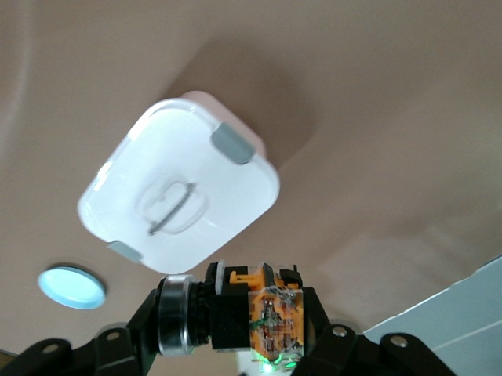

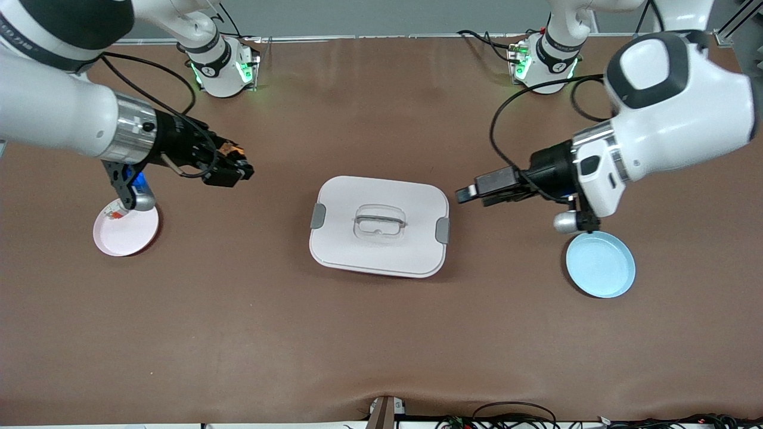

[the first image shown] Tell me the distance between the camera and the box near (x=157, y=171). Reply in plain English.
The distance from the camera to the box near (x=157, y=171) is 46.7 centimetres.
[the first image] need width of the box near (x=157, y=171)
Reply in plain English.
For the box near (x=157, y=171), the width is 23.6 centimetres.
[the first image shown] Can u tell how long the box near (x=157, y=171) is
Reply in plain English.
Based on the photo, the length of the box near (x=157, y=171) is estimated at 33.2 centimetres.
